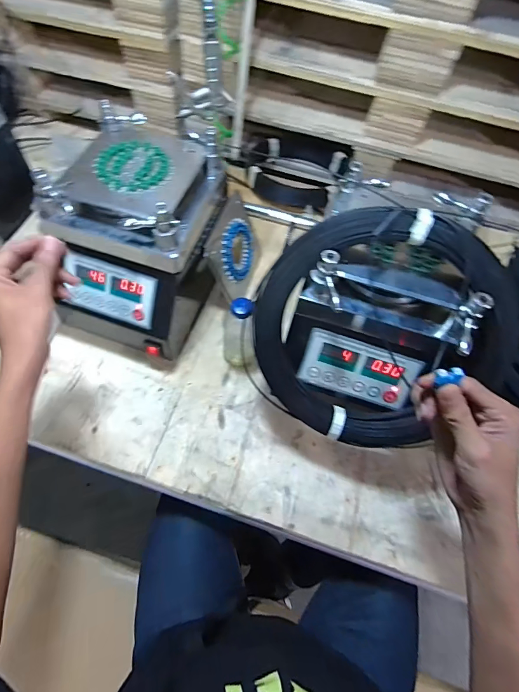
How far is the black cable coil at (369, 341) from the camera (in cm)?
49.1
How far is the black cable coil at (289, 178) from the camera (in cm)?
96.1
